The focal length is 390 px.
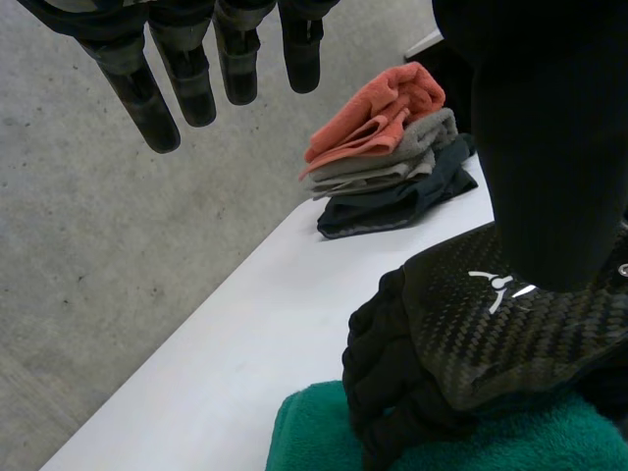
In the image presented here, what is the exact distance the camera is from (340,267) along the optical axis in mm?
539

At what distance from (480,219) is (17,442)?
65.0 cm

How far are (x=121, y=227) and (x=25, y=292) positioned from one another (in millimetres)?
165

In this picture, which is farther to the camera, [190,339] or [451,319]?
[190,339]

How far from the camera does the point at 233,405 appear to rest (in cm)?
39.6

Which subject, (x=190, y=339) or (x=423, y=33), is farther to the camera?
(x=423, y=33)

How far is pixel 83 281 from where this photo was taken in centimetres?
58.2

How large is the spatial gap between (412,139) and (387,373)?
407mm

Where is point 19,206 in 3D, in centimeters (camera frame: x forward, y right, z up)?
(53.7, -41.6, 4.5)

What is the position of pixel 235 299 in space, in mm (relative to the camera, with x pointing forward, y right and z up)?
(647, -134, -102)

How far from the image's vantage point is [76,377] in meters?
0.554

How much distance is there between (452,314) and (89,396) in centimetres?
59.1

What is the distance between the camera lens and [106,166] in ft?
2.083

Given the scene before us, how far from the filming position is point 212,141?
805 millimetres

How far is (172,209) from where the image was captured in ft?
2.331

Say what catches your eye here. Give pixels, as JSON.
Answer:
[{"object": "towel", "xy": [314, 432]}]

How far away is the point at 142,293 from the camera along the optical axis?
64.5 centimetres

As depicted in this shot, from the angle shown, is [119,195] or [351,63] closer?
[119,195]
